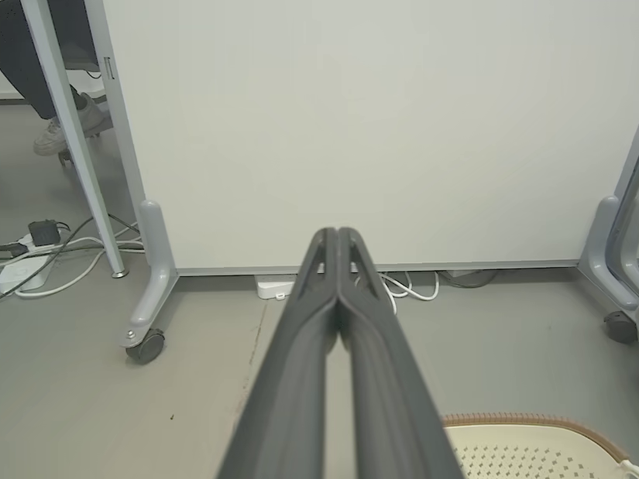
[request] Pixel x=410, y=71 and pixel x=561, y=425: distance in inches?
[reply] 22
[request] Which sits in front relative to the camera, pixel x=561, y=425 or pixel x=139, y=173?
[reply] pixel x=561, y=425
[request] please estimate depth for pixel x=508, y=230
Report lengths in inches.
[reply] 31
